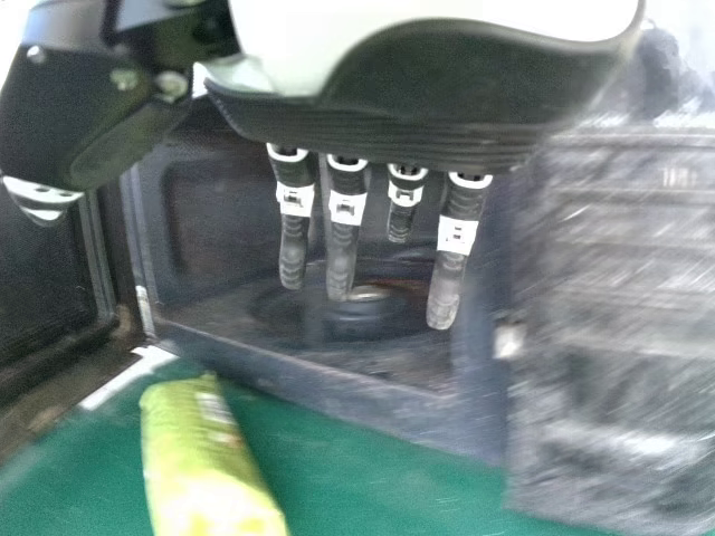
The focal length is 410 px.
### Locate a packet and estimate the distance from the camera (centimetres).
(207,462), 16.2 centimetres

